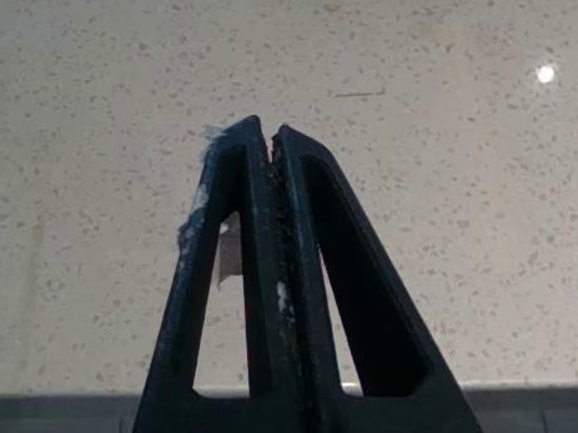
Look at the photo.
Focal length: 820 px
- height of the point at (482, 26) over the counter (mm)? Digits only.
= 0
